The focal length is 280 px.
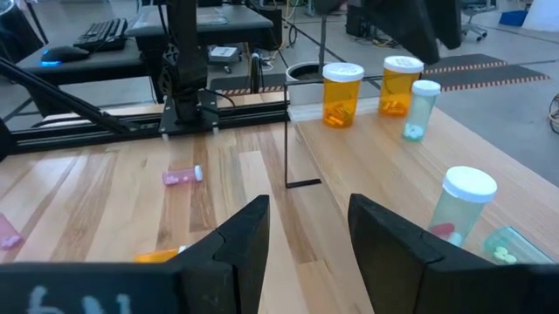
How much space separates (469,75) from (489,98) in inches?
23.10

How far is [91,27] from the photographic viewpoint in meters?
1.115

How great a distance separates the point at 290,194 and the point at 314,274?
0.143 m

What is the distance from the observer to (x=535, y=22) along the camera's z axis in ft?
13.589

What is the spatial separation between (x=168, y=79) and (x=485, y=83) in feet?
11.212

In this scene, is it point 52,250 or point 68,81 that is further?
point 68,81

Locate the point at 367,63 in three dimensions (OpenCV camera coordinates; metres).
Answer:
(1.066, -1.200, 3.580)

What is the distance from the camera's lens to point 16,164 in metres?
0.535

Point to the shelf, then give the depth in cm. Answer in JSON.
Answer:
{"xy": [367, 140], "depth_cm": 31.8}

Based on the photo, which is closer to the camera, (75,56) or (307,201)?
(307,201)

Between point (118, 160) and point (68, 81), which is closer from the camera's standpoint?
point (118, 160)

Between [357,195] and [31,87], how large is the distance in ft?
2.119

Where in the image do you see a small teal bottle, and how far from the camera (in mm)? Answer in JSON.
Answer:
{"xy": [421, 108], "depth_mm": 300}

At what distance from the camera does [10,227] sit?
37.5cm

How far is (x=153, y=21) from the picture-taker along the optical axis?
0.890 metres

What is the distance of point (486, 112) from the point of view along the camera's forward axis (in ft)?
8.088

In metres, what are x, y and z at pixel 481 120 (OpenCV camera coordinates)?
(1.668, -0.308, 2.352)

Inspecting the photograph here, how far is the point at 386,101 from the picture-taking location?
360 millimetres

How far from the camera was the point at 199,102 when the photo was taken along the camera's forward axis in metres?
0.621
